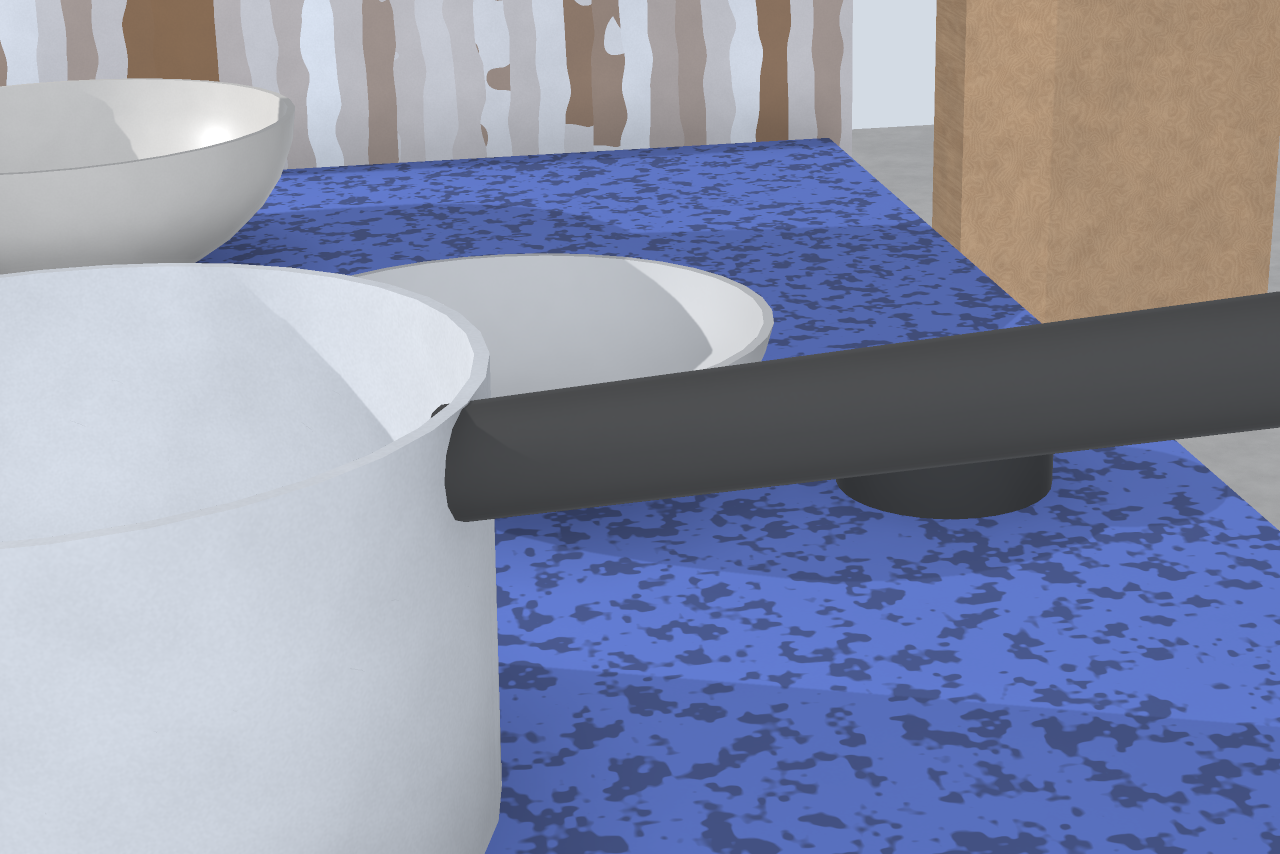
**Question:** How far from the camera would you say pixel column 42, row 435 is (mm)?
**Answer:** approximately 474 mm

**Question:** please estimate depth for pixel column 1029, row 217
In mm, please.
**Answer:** approximately 2830 mm

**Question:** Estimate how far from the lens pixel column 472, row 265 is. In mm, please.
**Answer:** approximately 670 mm

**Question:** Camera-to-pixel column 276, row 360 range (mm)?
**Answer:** approximately 467 mm

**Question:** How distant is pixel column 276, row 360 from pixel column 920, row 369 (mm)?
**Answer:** approximately 183 mm

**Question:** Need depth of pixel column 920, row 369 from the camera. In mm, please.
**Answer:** approximately 338 mm

